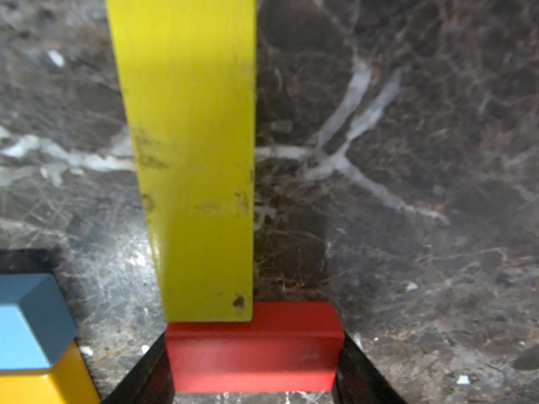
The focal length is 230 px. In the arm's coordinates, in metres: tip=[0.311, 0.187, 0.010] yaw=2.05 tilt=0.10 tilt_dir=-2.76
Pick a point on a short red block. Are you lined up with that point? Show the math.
Short red block: pixel (253, 350)
Going straight down, the gripper lands at: (253, 335)
Offset right in the picture: about 0.000 m
Offset up in the picture: about 0.011 m, ignoring height (the point only appears below the landing spot because of the viewpoint)
Picture right, in the arm's axes = (cos(yaw), sin(yaw)) = (cos(2.05), sin(2.05)) = (-0.461, 0.887)
Picture up, in the arm's axes = (-sin(yaw), cos(yaw)) = (-0.887, -0.461)
Move = offset right * picture right + offset up * picture up = 0.000 * (-0.461, 0.887) + 0.011 * (-0.887, -0.461) = (-0.010, -0.005) m
Target = tip + move = (0.311, 0.187) + (-0.010, -0.005) = (0.301, 0.182) m
Length of the move = sqrt((-0.010)^2 + (-0.005)^2) = 0.011 m
Lined up (within 0.02 m)? 0.011 < 0.02, so yes
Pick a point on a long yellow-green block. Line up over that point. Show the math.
Long yellow-green block: pixel (193, 157)
Going straight down, the gripper lands at: (253, 335)
Offset right in the picture: about -0.015 m
Offset up in the picture: about 0.072 m
Picture right, in the arm's axes = (cos(yaw), sin(yaw)) = (cos(2.05), sin(2.05)) = (-0.461, 0.887)
Picture up, in the arm's axes = (-sin(yaw), cos(yaw)) = (-0.887, -0.461)
Move = offset right * picture right + offset up * picture up = -0.015 * (-0.461, 0.887) + 0.072 * (-0.887, -0.461) = (-0.057, -0.046) m
Target = tip + move = (0.311, 0.187) + (-0.057, -0.046) = (0.254, 0.141) m
Length of the move = sqrt((-0.057)^2 + (-0.046)^2) = 0.073 m
Lined up to begin with (within 0.02 m)? 0.073 >= 0.02, so no
